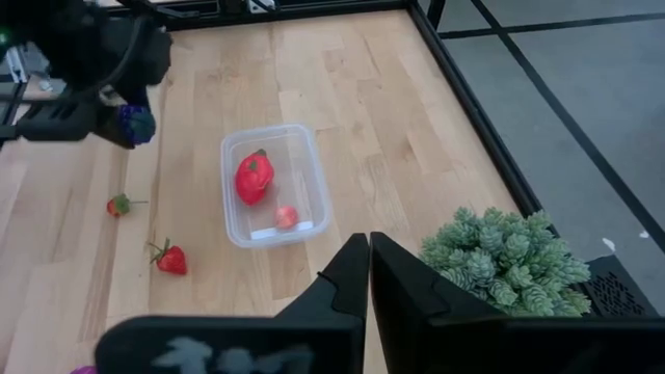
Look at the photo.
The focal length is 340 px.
The small strawberry at (169,258) sits toward which compass direction, east or west, if this photo was taken with the camera level and looking south?
(A) west (B) east
(B) east
To centre the small strawberry at (169,258) in view, should the wrist camera pan left or right?
(A) left (B) right
(A) left
